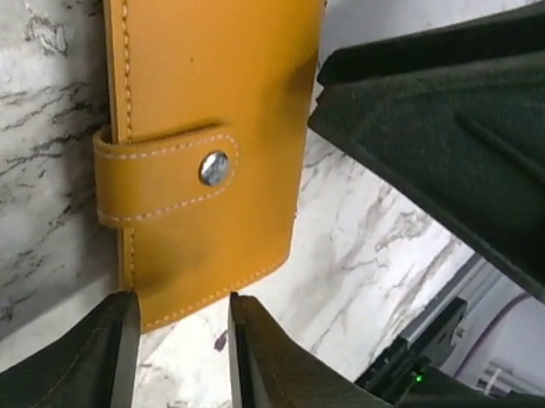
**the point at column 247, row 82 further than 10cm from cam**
yes

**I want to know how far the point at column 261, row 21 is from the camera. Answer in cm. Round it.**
15cm

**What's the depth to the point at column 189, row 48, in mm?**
132mm

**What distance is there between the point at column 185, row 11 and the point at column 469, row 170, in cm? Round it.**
8cm

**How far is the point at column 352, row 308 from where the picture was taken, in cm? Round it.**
32cm

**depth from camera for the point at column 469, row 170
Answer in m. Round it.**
0.15m

